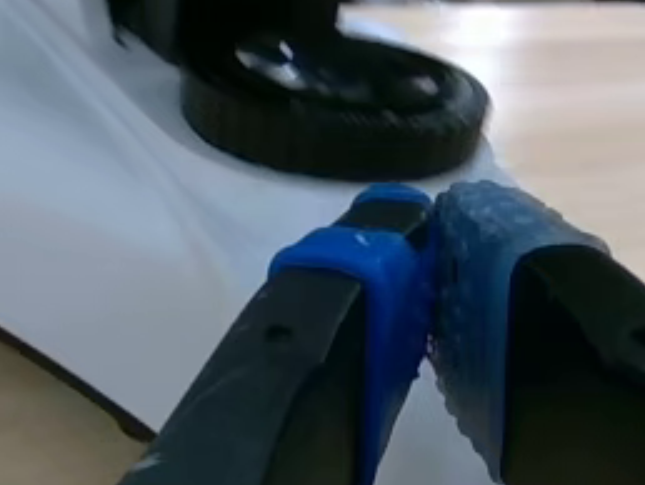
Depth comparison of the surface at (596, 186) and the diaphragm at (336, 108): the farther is the surface at (596, 186).
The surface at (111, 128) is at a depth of 21.1 cm.
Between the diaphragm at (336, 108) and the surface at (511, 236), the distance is 7.9 cm.
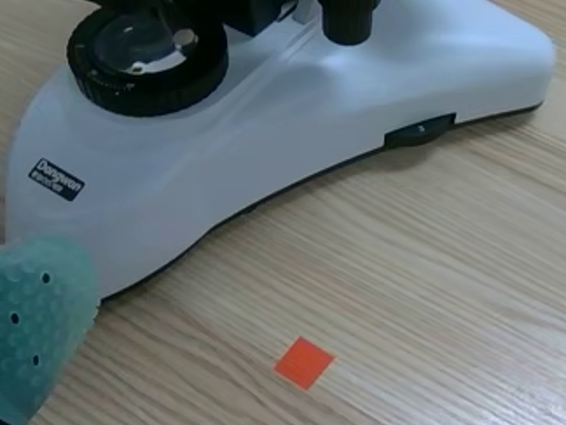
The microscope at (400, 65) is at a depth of 33.2 cm.
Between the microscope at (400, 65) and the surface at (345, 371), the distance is 14.8 cm.
